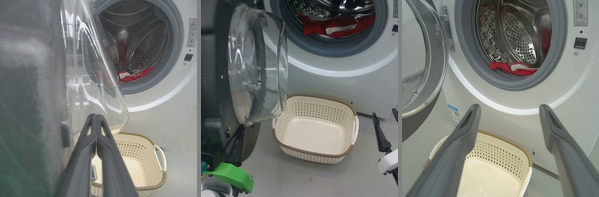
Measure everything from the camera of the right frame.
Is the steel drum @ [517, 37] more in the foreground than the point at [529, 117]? No.
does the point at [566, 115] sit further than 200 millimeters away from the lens Yes.
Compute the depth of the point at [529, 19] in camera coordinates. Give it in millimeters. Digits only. 664
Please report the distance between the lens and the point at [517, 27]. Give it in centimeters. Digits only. 70.4
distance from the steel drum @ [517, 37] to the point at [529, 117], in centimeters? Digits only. 45.8
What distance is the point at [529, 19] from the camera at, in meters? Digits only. 0.664
